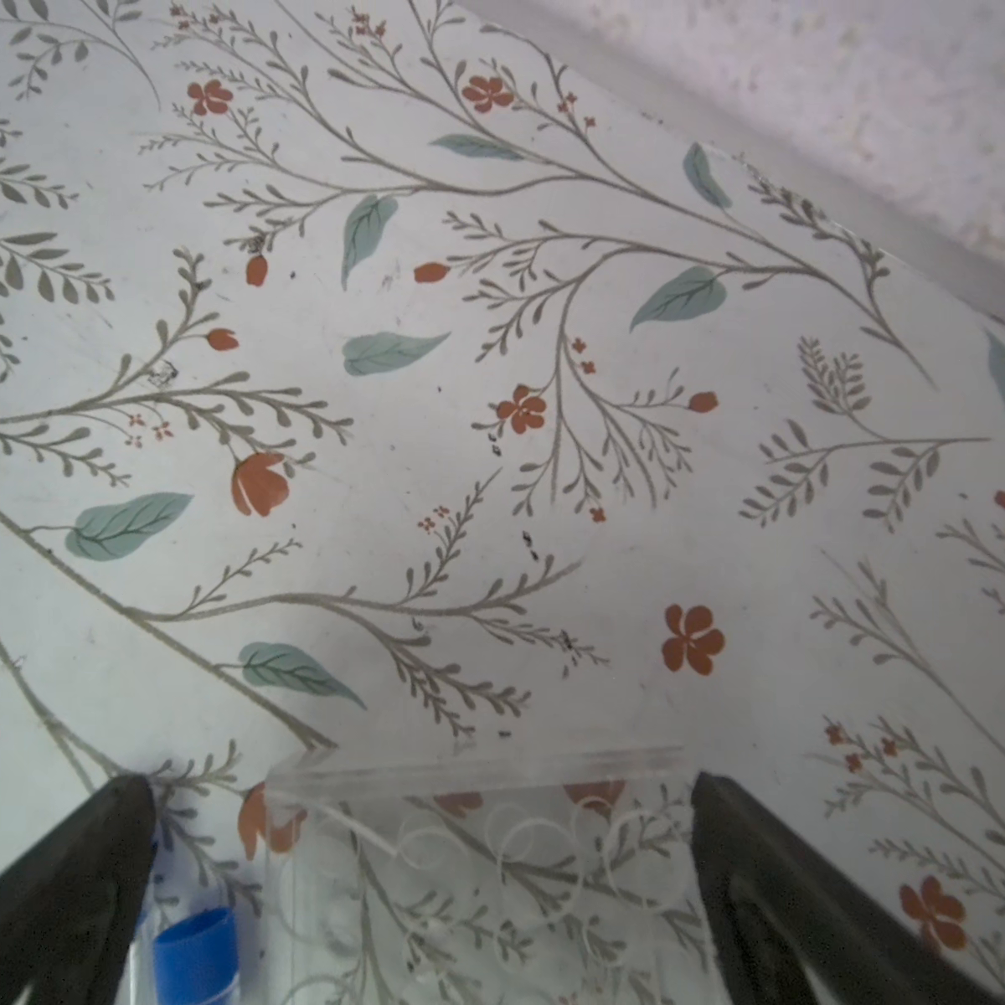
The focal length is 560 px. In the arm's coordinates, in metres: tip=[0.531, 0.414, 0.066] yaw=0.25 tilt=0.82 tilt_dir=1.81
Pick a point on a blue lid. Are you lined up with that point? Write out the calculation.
Blue lid: at (192, 950)
Going straight down, the gripper lands at: (414, 782)
Gap right in the image: about -0.044 m
Gap up in the image: about -0.026 m
Image right, in the arm's axes = (cos(yaw), sin(yaw)) = (cos(0.25), sin(0.25)) = (0.969, 0.247)
Image up, in the arm's axes = (-sin(yaw), cos(yaw)) = (-0.247, 0.969)
Move = gap right * image right + gap up * image up = -0.044 * (0.969, 0.247) + (-0.026) * (-0.247, 0.969) = (-0.036, -0.036) m
Target = tip + move = (0.531, 0.414) + (-0.036, -0.036) = (0.495, 0.378) m
Length of the move = sqrt((-0.036)^2 + (-0.036)^2) = 0.051 m
Lined up (within 0.02 m)? 0.051 >= 0.02, so no
